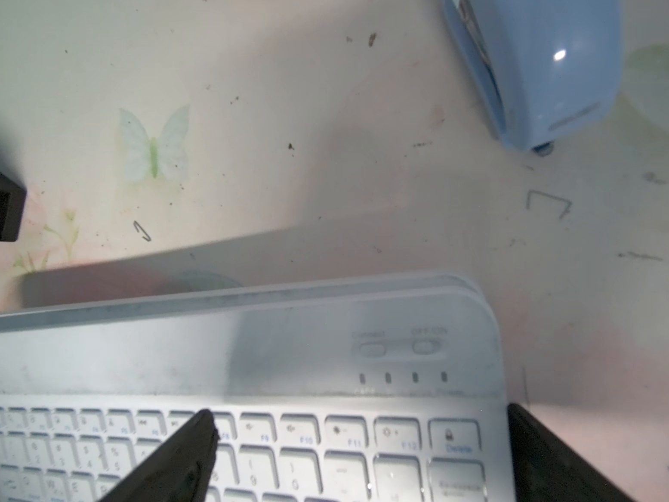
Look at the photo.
1. How far does the hand have to reach forward to get level with the light blue plastic stapler @ x=546, y=66 in mm?
About 12 mm, forward only.
2. What's the horizontal offset of the light blue plastic stapler @ x=546, y=66 from the tool tip in this view in mm?
43 mm to the right, more or less.
3. How far do you have to raise or lower the gripper, in its own frame, to point straight at the light blue plastic stapler @ x=546, y=66 in mm?
It's 94 mm up.
